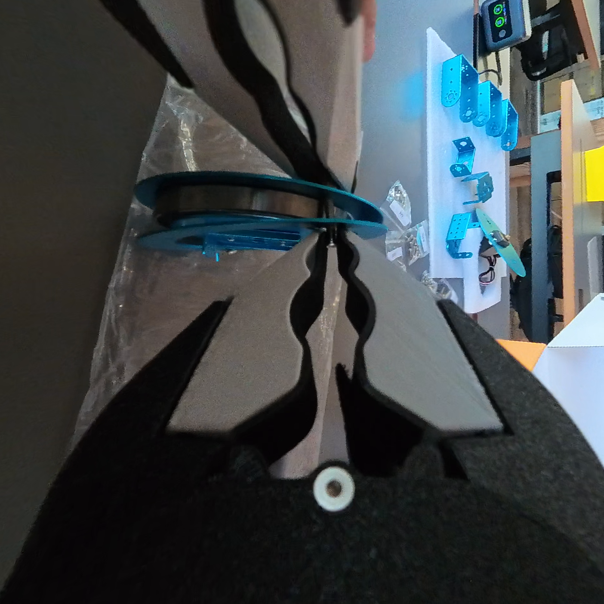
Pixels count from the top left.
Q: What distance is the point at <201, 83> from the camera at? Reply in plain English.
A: 11.8 centimeters from the camera.
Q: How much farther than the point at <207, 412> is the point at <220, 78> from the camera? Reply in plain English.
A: Close to 4.2 centimeters.
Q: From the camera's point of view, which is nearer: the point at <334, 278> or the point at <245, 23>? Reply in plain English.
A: the point at <245, 23>
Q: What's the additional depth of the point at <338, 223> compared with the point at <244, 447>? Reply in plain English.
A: The point at <338, 223> is farther by 6.5 centimeters.
